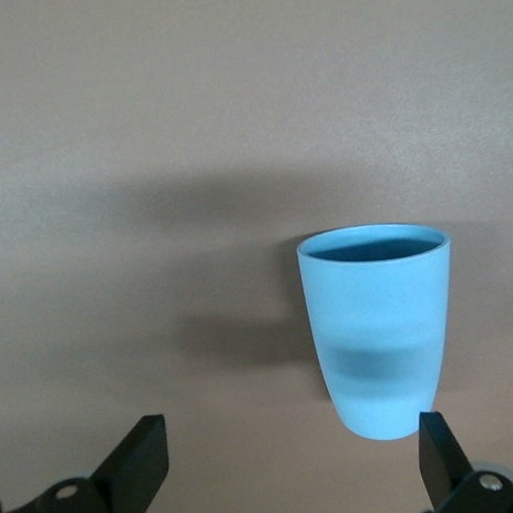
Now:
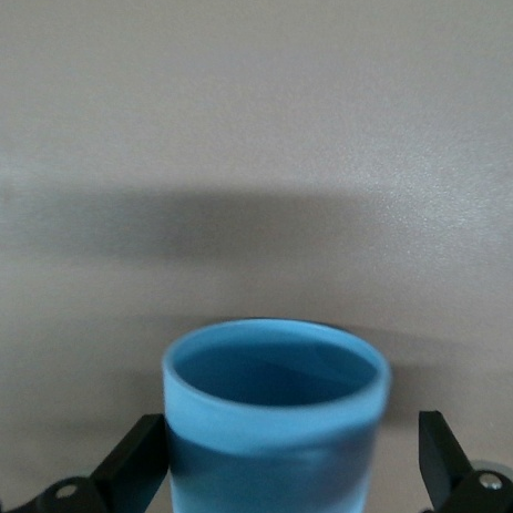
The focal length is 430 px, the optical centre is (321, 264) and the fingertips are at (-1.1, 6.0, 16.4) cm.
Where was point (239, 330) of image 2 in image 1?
[341, 234]
